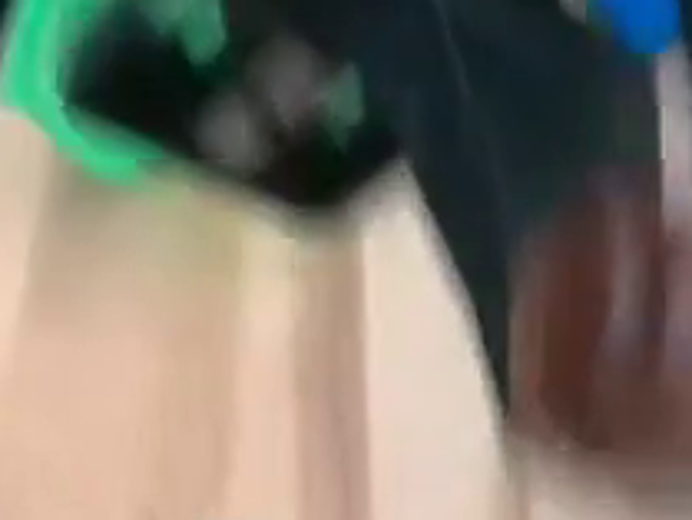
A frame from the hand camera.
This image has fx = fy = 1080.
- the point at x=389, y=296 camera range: 36.7 centimeters
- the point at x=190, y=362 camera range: 37.6 centimeters
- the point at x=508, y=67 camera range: 11.9 centimeters
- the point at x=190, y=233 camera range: 42.1 centimeters
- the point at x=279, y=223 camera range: 40.9 centimeters
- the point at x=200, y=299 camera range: 39.6 centimeters
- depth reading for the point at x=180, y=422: 36.0 centimeters
